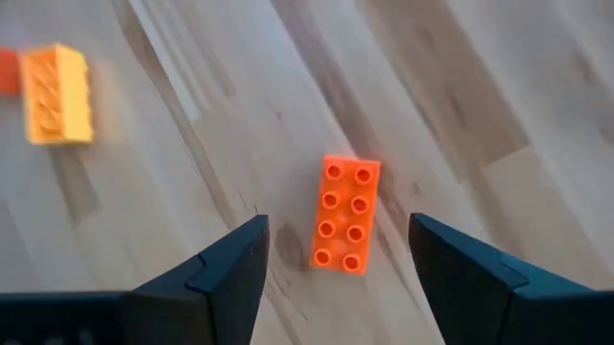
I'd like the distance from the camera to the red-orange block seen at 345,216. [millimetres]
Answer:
172 mm
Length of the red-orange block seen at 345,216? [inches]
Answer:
2.5 in
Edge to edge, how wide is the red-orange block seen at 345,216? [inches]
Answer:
1.3 in
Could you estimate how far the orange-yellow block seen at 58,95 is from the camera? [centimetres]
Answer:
21.4 cm
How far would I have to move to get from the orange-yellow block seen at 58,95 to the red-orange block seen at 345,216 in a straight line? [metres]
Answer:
0.214 m
